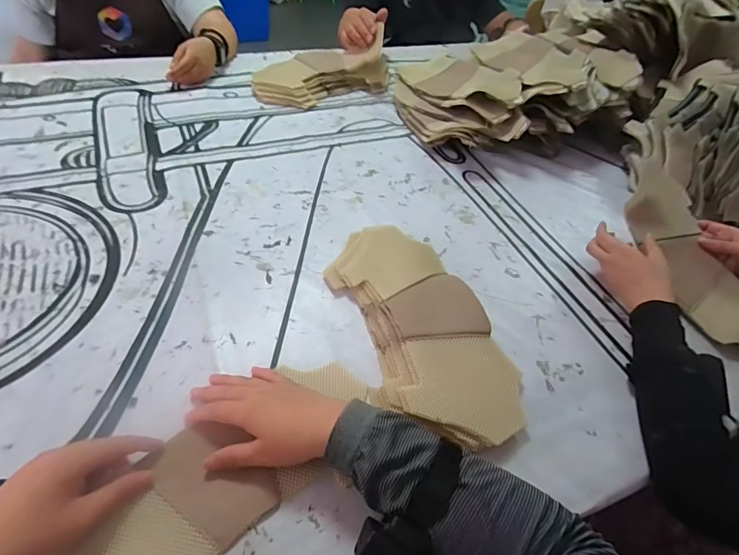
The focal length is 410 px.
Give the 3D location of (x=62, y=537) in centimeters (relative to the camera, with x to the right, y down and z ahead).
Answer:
(-23.7, 20.1, 32.2)

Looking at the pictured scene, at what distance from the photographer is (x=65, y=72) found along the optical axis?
3.194ft

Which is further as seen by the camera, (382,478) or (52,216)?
(52,216)

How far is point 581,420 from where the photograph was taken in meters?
0.478

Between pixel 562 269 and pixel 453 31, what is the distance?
1.363m

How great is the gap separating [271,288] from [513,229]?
0.419 meters

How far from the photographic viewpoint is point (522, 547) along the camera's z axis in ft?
1.032

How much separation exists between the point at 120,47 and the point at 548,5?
173.2 cm

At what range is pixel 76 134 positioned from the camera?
31.55 inches

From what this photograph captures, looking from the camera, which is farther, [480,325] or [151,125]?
[151,125]

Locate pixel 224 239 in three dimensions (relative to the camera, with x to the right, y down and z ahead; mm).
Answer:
(-217, -57, 622)

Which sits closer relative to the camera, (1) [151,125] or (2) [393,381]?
(2) [393,381]

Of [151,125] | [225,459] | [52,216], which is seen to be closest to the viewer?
[225,459]

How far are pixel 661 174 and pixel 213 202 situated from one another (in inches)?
27.72

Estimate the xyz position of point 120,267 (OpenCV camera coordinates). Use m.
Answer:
(-0.341, -0.014, 0.571)

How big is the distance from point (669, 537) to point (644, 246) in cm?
41.3

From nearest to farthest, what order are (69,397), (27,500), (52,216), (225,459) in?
(27,500)
(225,459)
(69,397)
(52,216)

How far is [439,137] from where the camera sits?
832 mm

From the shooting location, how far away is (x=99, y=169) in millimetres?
722

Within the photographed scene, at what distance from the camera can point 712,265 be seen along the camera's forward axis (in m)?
0.645

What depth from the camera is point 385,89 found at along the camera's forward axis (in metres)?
1.056

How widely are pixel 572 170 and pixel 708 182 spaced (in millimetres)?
231

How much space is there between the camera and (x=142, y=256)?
590 millimetres
